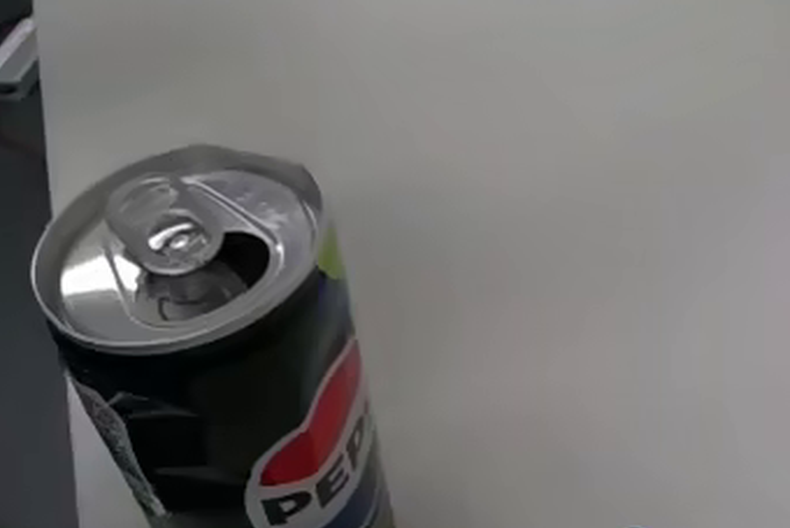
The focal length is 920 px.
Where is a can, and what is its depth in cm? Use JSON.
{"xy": [217, 340], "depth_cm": 14.0}
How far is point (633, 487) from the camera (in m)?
0.219
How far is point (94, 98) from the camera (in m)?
0.405
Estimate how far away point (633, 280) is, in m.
0.266
